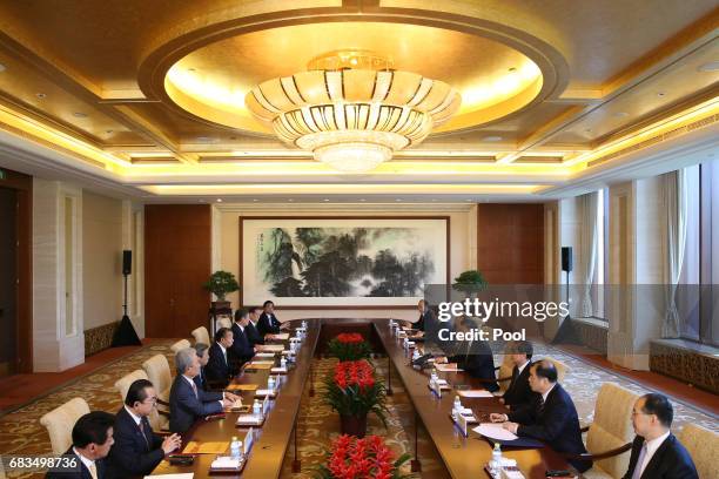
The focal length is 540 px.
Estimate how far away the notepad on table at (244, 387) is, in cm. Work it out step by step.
Endpoints: (227, 387), (258, 387)
True size: about 29.0 cm
Apparent size = 258 - 227 = 31 px
Depth = focal length * true size / apparent size = 540 * 29.0 / 31 = 505.2 cm
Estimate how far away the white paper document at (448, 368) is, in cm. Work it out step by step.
Endpoints: (436, 369), (462, 369)
True size: about 29.2 cm
Apparent size = 462 - 436 = 26 px
Depth = focal length * true size / apparent size = 540 * 29.2 / 26 = 606.5 cm
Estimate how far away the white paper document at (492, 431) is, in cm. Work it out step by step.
Endpoints: (472, 429), (517, 437)
True size: about 32.4 cm
Apparent size = sqrt((517 - 472)^2 + (437 - 429)^2) = 46 px
Depth = focal length * true size / apparent size = 540 * 32.4 / 46 = 380.3 cm
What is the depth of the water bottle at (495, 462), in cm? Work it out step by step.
Endpoints: (496, 442), (493, 478)
True size: about 21.4 cm
Apparent size = sqrt((496 - 493)^2 + (478 - 442)^2) = 36 px
Depth = focal length * true size / apparent size = 540 * 21.4 / 36 = 321.0 cm
